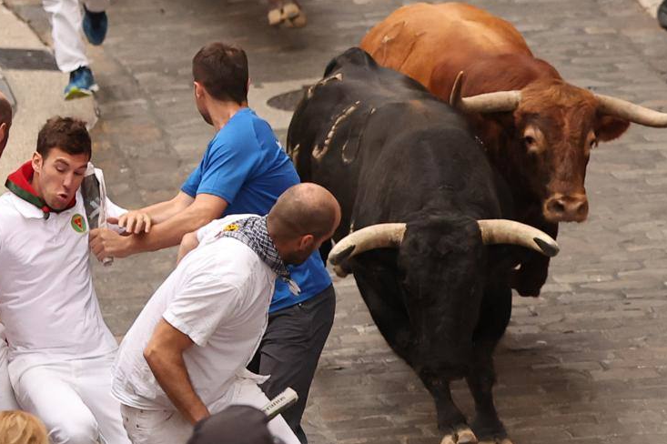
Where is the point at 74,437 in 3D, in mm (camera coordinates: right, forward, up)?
(-1128, 11570, -936)

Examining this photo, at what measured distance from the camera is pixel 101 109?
2502 centimetres

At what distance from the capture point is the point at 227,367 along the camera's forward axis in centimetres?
1100

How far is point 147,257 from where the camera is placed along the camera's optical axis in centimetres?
2005

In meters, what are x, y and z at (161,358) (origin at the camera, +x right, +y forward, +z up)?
(-0.68, 10.48, -0.54)

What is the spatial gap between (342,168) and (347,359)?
1.39 m

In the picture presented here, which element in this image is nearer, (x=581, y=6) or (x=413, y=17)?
(x=413, y=17)

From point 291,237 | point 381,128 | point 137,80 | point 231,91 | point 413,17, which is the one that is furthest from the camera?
point 137,80

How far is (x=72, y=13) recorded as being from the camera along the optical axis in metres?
24.3

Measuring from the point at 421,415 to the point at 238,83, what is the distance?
354 centimetres

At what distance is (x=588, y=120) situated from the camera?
640 inches

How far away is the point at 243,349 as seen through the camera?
11047mm

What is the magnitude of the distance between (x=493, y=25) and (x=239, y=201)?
716 centimetres

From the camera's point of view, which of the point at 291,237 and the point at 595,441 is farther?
the point at 595,441

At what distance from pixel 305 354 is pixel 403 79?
503 centimetres

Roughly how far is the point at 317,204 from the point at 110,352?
87.2 inches

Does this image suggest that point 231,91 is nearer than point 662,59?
Yes

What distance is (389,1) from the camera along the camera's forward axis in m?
29.6

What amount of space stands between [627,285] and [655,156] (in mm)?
4220

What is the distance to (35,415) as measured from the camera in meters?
11.8

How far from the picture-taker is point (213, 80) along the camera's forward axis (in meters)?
13.2

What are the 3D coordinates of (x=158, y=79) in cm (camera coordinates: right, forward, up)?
(-174, 2652, 142)

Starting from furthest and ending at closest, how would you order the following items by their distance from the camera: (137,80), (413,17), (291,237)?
(137,80)
(413,17)
(291,237)
